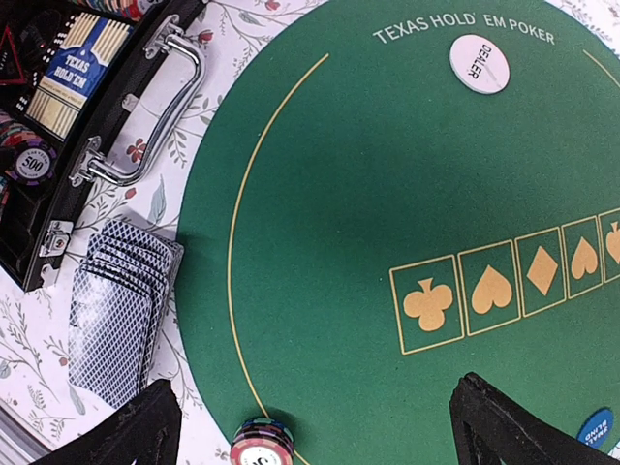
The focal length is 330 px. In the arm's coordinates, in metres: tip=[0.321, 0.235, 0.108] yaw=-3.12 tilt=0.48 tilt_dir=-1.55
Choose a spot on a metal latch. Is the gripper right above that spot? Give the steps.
Metal latch: at (56, 239)
Where the gripper would land: (315, 325)
Error right in the picture ≈ -0.168 m
Error up in the picture ≈ 0.054 m
Picture right, in the arm's axes = (cos(yaw), sin(yaw)) = (cos(-3.12), sin(-3.12)) = (-1.000, -0.022)
Picture up, in the arm's axes = (-sin(yaw), cos(yaw)) = (0.022, -1.000)
Move = error right × picture right + error up × picture up = -0.168 × (-1.000, -0.022) + 0.054 × (0.022, -1.000) = (0.169, -0.050) m
Goal = tip + move = (0.321, 0.235) + (0.169, -0.050) = (0.490, 0.185) m
Length of the move = √(0.169² + (-0.050)²) = 0.176 m
Lined up (within 0.02 m)? 0.176 ≥ 0.02, so no
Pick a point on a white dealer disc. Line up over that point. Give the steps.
White dealer disc: at (479, 62)
Where the gripper would land: (315, 325)
Error right in the picture ≈ 0.120 m
Error up in the picture ≈ 0.171 m
Picture right, in the arm's axes = (cos(yaw), sin(yaw)) = (cos(-3.12), sin(-3.12)) = (-1.000, -0.022)
Picture up, in the arm's axes = (-sin(yaw), cos(yaw)) = (0.022, -1.000)
Move = error right × picture right + error up × picture up = 0.120 × (-1.000, -0.022) + 0.171 × (0.022, -1.000) = (-0.116, -0.174) m
Goal = tip + move = (0.321, 0.235) + (-0.116, -0.174) = (0.205, 0.061) m
Length of the move = √((-0.116)² + (-0.174)²) = 0.209 m
Lined up to begin with (within 0.02 m)? 0.209 ≥ 0.02, so no
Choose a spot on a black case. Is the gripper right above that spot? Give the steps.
Black case: at (37, 213)
Where the gripper would land: (315, 325)
Error right in the picture ≈ -0.174 m
Error up in the picture ≈ 0.070 m
Picture right, in the arm's axes = (cos(yaw), sin(yaw)) = (cos(-3.12), sin(-3.12)) = (-1.000, -0.022)
Picture up, in the arm's axes = (-sin(yaw), cos(yaw)) = (0.022, -1.000)
Move = error right × picture right + error up × picture up = -0.174 × (-1.000, -0.022) + 0.070 × (0.022, -1.000) = (0.176, -0.066) m
Goal = tip + move = (0.321, 0.235) + (0.176, -0.066) = (0.497, 0.169) m
Length of the move = √(0.176² + (-0.066)²) = 0.188 m
Lined up (within 0.02 m)? 0.188 ≥ 0.02, so no
